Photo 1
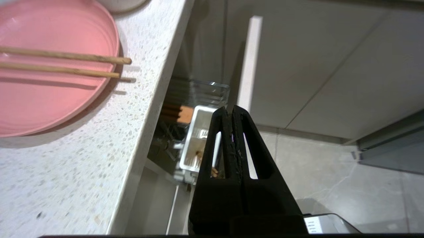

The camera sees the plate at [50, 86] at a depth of 0.27 m.
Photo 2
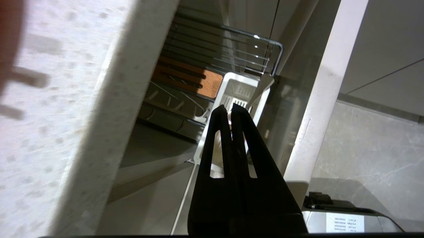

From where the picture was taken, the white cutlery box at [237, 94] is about 0.39 m away.
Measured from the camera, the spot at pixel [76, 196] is 0.13 m away.
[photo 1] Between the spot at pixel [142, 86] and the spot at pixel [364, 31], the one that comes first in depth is the spot at pixel [142, 86].
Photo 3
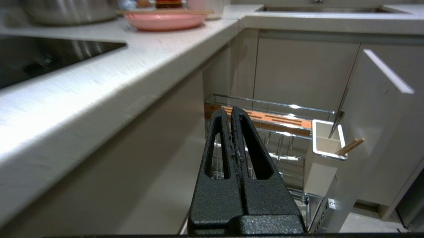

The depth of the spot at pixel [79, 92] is 0.21 m.
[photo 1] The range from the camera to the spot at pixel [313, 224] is 0.68 m.
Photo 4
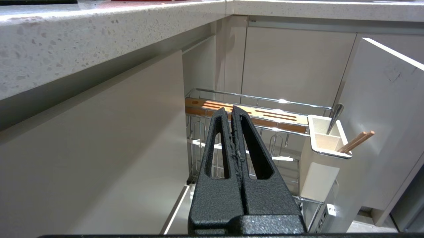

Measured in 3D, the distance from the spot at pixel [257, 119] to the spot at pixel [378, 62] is 0.29 m.
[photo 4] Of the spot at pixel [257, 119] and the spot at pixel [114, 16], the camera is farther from the spot at pixel [257, 119].
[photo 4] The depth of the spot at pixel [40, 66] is 0.14 m.
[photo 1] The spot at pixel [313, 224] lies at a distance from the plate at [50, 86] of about 0.77 m.
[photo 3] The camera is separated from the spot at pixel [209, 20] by 0.60 m.
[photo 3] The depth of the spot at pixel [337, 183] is 0.61 m.
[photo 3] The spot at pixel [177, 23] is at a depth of 0.47 m.
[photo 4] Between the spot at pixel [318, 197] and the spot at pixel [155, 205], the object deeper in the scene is the spot at pixel [318, 197].
